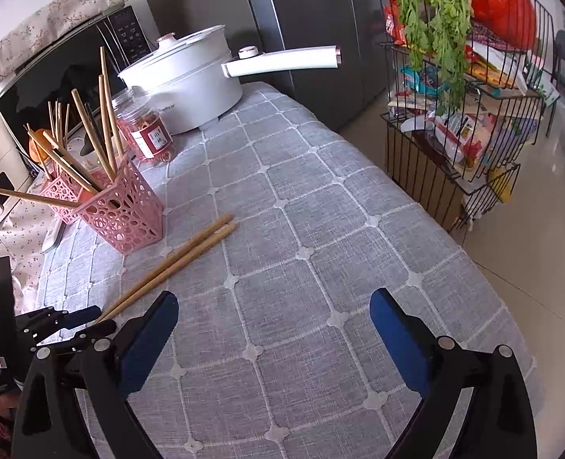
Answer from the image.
Guess how far the long handle at pixel x=285, y=62 is from the lens. In millimetres, please. Answer in JSON.
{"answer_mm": 332}
I'd like the distance from the camera to the point at x=405, y=325. In millimetres, please. Answer in JSON.
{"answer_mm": 77}
Estimate how far from the lens the pink holder at pixel x=125, y=214 is. In millimetres, please. Answer in JSON.
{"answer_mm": 227}
What's the depth to the point at x=349, y=281 (millimetres)? Answer in JSON.
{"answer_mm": 192}
Say whether the point at x=238, y=94 is located less than 620 millimetres from the camera that shot this. Answer in JSON.
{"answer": true}
What's nearer the camera in this picture, the point at x=233, y=63 or the point at x=311, y=324? Answer in JSON.
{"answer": "point at x=311, y=324"}
Give me the depth of the point at x=228, y=419. In millimetres, please. Answer in JSON.
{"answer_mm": 139}
